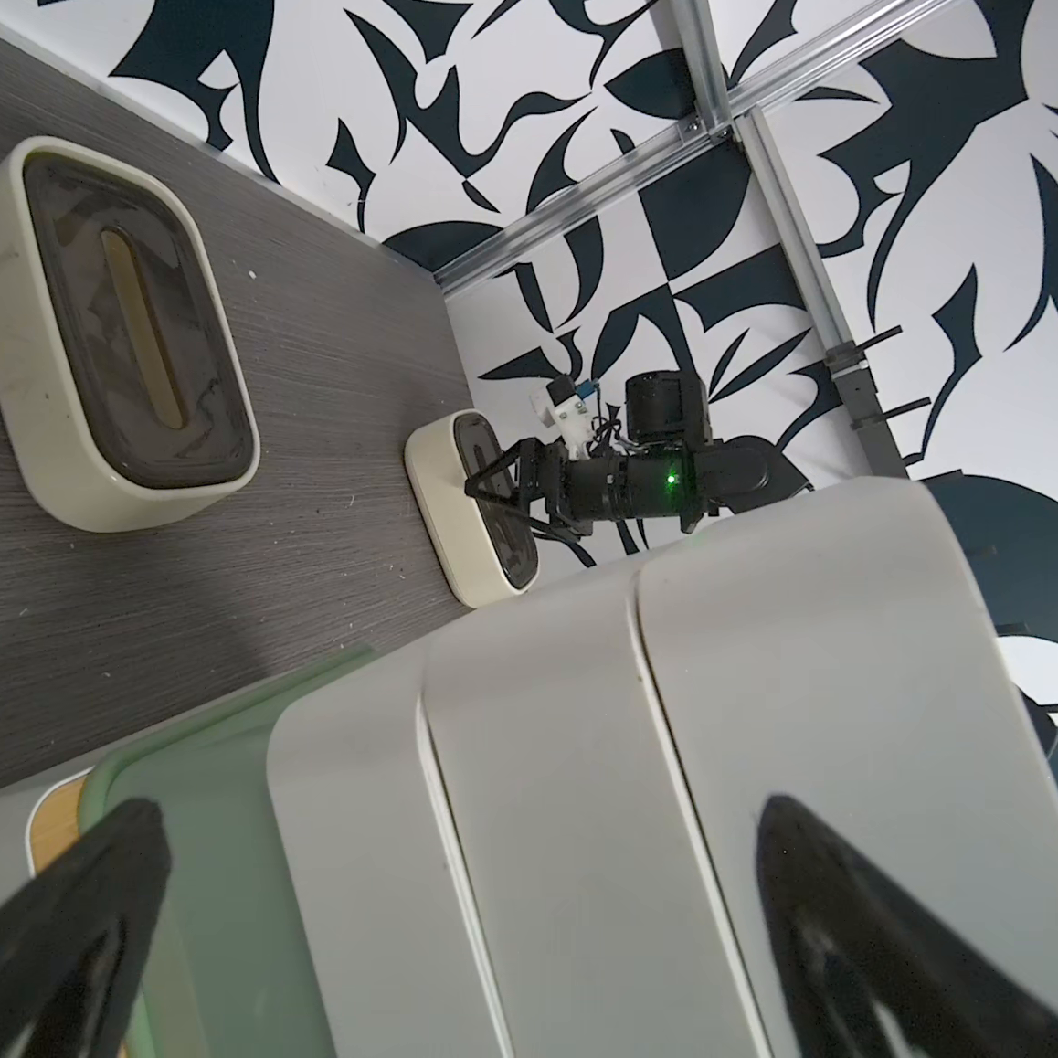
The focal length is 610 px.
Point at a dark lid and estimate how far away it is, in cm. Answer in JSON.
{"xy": [140, 324], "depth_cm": 35.1}
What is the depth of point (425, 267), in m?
0.951
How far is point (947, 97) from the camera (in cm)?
68.9
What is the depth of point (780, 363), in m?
0.768
